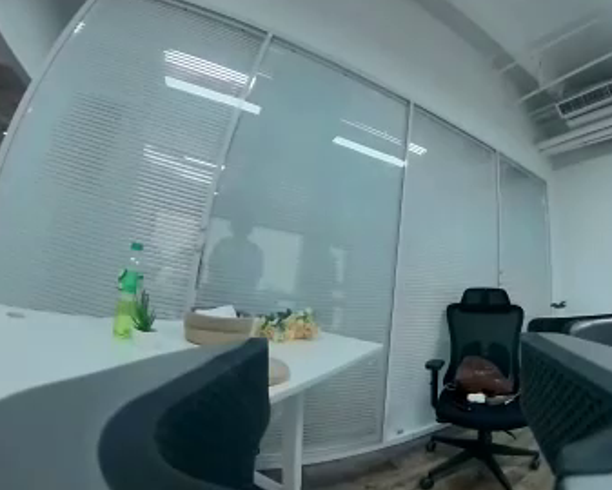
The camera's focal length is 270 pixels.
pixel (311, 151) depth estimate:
148 cm
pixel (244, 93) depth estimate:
139 cm
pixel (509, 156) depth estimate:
205 cm
